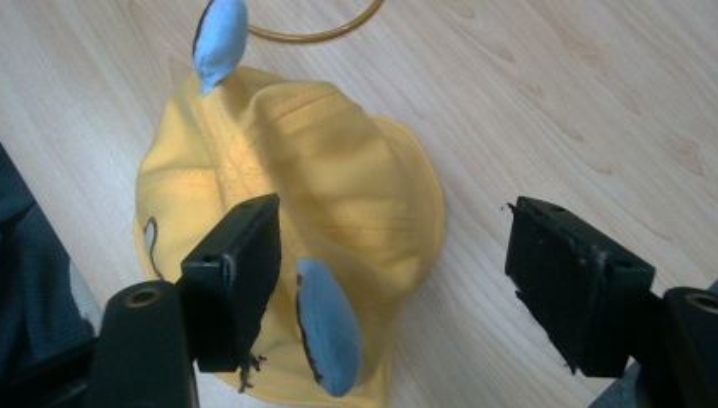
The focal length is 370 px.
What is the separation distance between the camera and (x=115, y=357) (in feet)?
0.17

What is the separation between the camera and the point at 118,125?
0.26 m

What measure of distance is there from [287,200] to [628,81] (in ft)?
1.05

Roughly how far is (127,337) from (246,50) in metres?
0.27

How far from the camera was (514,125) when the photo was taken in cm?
29.1

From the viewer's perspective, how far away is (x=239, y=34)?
0.14 m

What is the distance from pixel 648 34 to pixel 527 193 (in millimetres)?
192

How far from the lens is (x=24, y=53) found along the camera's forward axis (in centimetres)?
26.8

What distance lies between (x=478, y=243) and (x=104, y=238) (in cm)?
25.7

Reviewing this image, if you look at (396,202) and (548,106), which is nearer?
(396,202)

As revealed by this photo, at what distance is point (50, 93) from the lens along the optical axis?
0.863ft

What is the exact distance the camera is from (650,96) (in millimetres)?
308

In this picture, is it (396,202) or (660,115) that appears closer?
(396,202)

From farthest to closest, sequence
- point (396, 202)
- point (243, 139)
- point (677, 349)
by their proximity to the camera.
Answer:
point (396, 202) → point (243, 139) → point (677, 349)

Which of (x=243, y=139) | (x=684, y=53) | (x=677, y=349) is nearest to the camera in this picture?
(x=677, y=349)

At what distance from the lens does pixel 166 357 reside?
0.05 m

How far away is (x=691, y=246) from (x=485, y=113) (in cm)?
18.7

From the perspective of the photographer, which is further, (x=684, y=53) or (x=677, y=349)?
(x=684, y=53)

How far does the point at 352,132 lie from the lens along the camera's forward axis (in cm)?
18.2

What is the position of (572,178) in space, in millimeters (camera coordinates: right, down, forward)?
(165, -20, 286)

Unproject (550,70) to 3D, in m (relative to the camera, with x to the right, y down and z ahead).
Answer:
(0.158, -0.110, 0.305)

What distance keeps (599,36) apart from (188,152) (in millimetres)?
343

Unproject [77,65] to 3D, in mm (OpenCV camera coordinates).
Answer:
(-206, -101, 269)
